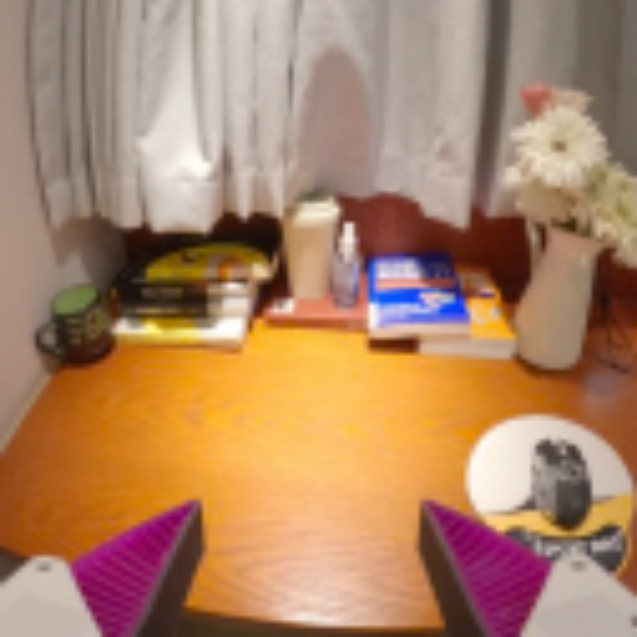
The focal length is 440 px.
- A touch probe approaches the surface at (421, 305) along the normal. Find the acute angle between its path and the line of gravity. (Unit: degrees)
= 7
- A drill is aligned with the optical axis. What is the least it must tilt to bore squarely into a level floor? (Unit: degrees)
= 55
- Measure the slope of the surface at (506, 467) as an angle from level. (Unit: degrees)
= 1
